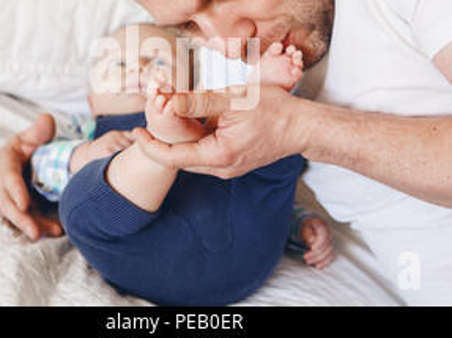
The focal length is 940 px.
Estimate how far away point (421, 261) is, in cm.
106.4
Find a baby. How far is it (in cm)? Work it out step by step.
Pixel: (164, 202)
Opposite edges: (92, 73), (262, 283)
Span in pixels = √((262 − 92)² + (283 − 73)²) = 270 px
True span ≈ 29.9 cm
Distance from the camera = focal length × true span / span in pixels = 940 × 29.9 / 270 = 104.1 cm
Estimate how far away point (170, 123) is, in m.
0.916
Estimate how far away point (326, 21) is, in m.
1.063
